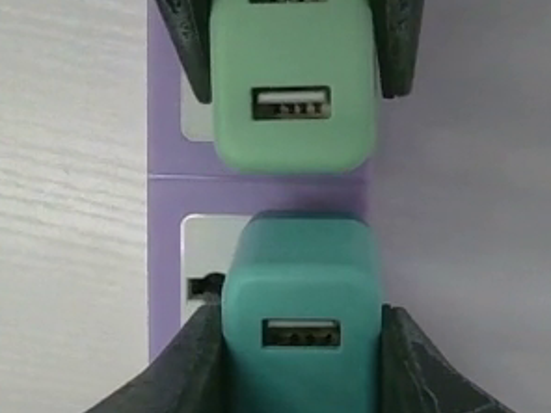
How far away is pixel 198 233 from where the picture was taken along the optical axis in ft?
0.564

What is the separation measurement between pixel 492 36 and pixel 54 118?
0.112 meters

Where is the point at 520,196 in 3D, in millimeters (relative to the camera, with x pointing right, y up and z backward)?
(62, 3, -201)

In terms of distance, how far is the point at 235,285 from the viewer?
0.127m

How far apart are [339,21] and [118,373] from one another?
0.423 feet

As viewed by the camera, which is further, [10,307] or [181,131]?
[10,307]

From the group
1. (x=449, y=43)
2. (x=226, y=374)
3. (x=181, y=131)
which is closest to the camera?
(x=226, y=374)

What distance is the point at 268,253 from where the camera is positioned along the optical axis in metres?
0.132

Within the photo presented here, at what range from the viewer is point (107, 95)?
207mm

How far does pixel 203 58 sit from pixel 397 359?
58mm

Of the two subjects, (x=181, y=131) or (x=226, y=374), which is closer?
(x=226, y=374)

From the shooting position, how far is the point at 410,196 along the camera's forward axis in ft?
0.666

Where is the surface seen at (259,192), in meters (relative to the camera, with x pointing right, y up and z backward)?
(-0.003, 0.003, -0.168)

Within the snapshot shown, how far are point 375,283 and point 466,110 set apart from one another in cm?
8.7

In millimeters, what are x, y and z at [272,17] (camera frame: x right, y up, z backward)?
(0, 29, -124)

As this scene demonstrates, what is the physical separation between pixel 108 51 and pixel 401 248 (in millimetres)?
89

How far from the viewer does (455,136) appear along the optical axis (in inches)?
7.88

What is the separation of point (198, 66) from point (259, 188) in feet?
0.131

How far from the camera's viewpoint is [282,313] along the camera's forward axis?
0.127 metres

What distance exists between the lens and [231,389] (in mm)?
128

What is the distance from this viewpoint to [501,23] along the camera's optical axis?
0.641ft

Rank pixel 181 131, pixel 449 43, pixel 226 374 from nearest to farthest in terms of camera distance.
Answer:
pixel 226 374
pixel 181 131
pixel 449 43

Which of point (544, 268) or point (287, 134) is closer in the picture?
point (287, 134)
